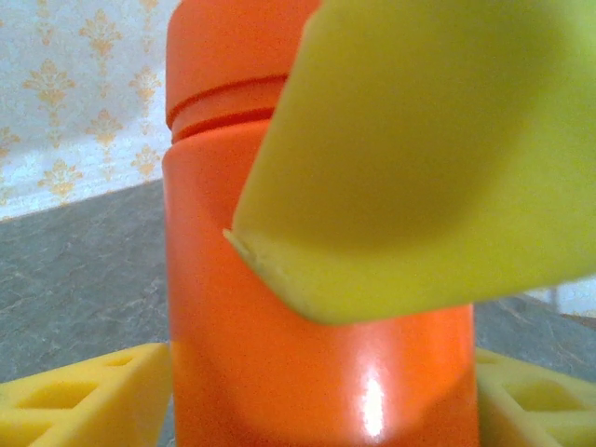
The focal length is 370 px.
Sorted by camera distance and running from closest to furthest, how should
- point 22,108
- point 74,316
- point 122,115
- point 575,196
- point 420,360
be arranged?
point 575,196 → point 420,360 → point 74,316 → point 22,108 → point 122,115

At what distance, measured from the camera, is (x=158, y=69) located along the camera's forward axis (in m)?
0.567

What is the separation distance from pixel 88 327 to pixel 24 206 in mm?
238

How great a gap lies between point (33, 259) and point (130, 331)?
0.522ft

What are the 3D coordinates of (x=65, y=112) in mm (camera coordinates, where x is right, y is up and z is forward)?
(-296, 146, 472)

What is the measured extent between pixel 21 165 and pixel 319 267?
53.4 centimetres

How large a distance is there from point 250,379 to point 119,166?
59.8 centimetres

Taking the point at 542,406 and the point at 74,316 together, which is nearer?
the point at 542,406

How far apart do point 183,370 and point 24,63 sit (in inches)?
19.73

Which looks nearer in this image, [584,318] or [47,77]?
[47,77]

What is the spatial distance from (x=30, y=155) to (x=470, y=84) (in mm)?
550

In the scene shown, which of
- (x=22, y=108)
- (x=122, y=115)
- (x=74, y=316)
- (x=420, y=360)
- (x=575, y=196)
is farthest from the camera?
(x=122, y=115)

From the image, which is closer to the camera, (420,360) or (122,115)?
(420,360)

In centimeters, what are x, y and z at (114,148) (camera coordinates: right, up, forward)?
(-27.3, 11.5, 55.3)

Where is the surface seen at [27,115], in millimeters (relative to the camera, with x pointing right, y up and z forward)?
(-319, 130, 434)

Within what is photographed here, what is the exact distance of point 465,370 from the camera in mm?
56

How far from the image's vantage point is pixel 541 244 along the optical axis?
0.033 m

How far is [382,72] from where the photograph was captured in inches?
1.35

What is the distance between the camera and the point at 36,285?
1.209 feet

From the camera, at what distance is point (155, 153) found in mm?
625

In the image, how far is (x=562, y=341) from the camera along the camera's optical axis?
1.535 ft

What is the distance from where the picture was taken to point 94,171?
539mm

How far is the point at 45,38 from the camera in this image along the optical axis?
0.420m
